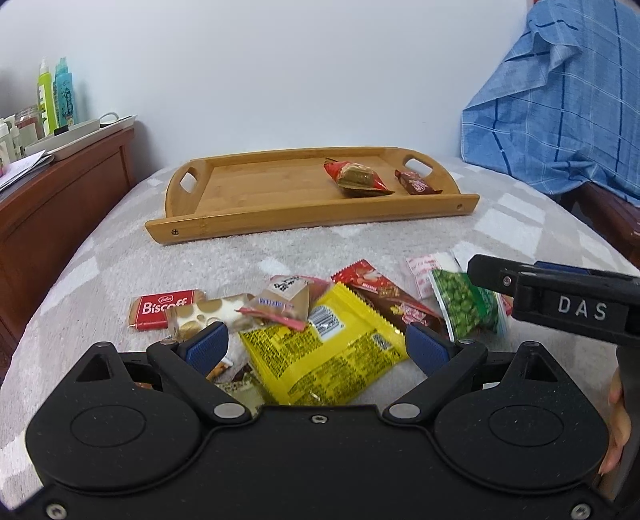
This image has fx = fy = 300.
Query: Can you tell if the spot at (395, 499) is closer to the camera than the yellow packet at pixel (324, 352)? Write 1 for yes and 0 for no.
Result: 1
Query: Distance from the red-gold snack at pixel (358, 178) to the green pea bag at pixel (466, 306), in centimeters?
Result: 19 cm.
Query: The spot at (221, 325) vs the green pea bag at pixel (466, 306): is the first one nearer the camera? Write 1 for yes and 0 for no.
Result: 1
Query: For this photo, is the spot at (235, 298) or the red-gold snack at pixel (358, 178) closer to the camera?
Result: The spot at (235, 298).
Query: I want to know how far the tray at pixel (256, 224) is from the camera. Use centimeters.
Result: 29 cm.
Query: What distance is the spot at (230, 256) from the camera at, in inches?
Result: 11 in.
